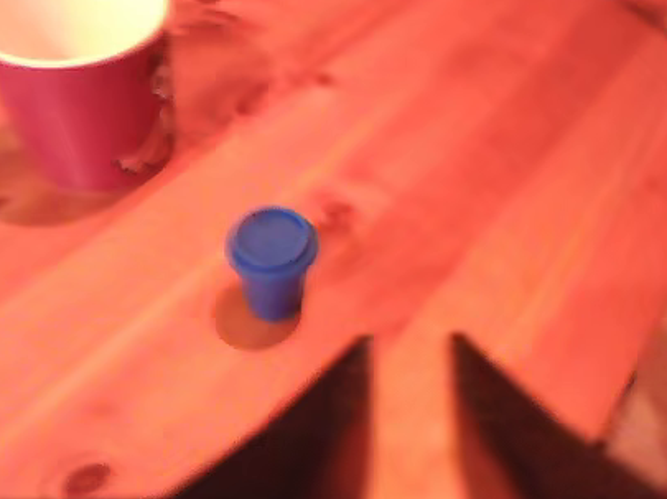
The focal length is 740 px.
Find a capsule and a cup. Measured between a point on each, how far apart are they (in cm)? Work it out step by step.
Capsule: pixel (270, 259), depth ≈ 28.6 cm
Cup: pixel (69, 71), depth ≈ 29.4 cm
Gap across the image ≈ 10.9 cm
Depth gap = 29.4 - 28.6 = 0.8 cm
Distance = sqrt(gap across the image^2 + depth gap^2) = sqrt(10.9^2 + 0.8^2) = 10.9 cm
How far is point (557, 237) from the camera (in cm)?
35.9
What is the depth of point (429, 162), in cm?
38.9
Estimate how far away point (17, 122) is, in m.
0.325
